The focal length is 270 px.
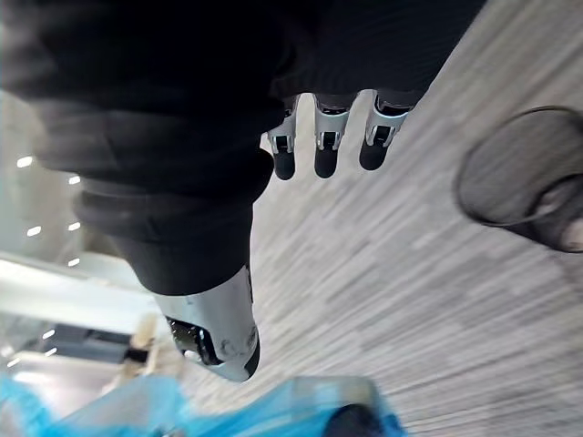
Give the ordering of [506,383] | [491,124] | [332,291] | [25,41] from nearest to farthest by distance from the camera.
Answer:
1. [25,41]
2. [506,383]
3. [491,124]
4. [332,291]

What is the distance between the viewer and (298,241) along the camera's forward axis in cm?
126.1

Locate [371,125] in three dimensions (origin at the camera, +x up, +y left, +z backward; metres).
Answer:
(0.046, -0.038, -0.123)

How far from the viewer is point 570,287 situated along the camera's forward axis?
0.506 m

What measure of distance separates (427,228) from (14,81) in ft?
2.816

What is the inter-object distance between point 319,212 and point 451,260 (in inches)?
23.45

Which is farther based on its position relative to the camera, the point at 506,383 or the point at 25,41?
the point at 506,383

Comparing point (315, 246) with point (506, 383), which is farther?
point (315, 246)

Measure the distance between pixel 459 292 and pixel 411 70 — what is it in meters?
0.732

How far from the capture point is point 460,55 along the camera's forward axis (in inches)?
32.54

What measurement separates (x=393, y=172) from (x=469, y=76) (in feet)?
1.106

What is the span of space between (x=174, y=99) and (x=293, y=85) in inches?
1.24

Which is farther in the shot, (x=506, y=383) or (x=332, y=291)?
(x=332, y=291)

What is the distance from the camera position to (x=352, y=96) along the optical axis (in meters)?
0.114

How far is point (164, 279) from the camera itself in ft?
0.202

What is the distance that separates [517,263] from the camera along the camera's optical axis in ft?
1.914

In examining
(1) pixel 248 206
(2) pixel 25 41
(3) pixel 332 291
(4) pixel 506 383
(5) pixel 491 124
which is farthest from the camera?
(3) pixel 332 291

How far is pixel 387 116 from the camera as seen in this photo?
0.366ft

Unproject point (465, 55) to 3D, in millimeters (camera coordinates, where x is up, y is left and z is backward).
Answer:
(514, -533, -813)

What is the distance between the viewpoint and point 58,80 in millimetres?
37

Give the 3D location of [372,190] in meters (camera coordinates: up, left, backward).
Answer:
(0.135, -0.314, -0.997)

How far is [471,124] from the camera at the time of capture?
2.525ft

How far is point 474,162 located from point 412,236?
0.814ft
